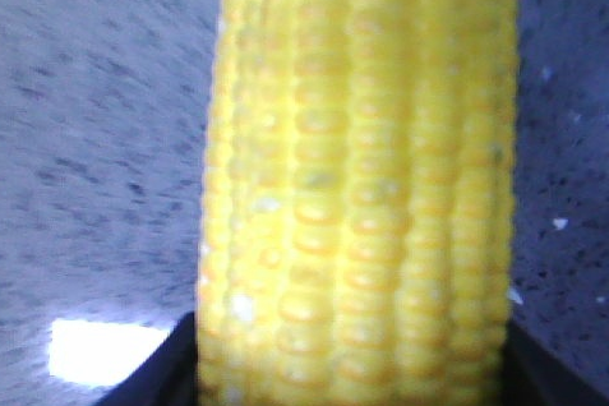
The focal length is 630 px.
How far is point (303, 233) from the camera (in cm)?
8.0
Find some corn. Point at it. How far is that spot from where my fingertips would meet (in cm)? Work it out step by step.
Where the fingertips would meet: pixel (345, 355), depth ≈ 11.7 cm
Corn: pixel (354, 277), depth ≈ 8.0 cm
Forward = object depth - fingertip depth = 8.0 - 11.7 = -3.7 cm
Right of the fingertips ≈ 0.0 cm
Down from the fingertips ≈ -2.0 cm
Straight-line distance = sqrt(forward^2 + right^2 + down^2) = sqrt((-3.7)^2 + 0.0^2 + (-2.0)^2) = 4.2 cm
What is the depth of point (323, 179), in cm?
8.0
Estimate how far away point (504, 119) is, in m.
0.09
